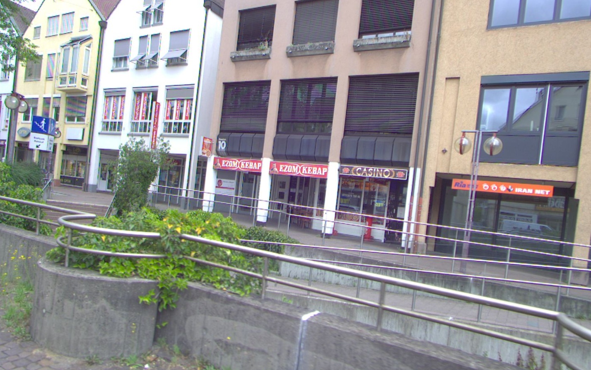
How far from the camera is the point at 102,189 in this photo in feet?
107

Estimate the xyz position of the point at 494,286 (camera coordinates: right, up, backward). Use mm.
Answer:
(5094, -2504, -10390)

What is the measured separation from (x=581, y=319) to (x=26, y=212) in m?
11.4

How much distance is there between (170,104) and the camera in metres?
25.7

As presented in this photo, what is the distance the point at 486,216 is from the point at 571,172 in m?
3.82

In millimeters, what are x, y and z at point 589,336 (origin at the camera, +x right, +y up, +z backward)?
(5848, -2890, -8011)

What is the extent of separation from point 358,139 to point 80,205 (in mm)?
13718

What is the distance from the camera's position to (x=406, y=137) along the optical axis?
608 inches

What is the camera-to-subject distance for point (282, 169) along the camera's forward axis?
58.6 feet

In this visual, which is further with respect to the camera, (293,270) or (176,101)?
(176,101)

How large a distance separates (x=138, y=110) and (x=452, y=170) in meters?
21.3

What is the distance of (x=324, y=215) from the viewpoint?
16.6 meters

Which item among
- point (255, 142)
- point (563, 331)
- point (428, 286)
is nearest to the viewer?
point (563, 331)

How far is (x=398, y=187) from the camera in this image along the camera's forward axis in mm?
17757

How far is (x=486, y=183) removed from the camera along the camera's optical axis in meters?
13.8

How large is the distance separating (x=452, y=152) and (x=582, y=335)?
25.0ft

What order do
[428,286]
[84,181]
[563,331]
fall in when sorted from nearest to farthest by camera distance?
[563,331] < [428,286] < [84,181]

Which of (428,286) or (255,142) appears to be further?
(255,142)

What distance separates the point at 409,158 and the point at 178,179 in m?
18.4

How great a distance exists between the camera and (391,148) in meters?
15.5

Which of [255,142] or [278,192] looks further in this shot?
[278,192]

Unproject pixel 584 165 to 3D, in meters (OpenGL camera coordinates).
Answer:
(8.68, 0.55, -12.38)

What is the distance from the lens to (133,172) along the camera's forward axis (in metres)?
19.0
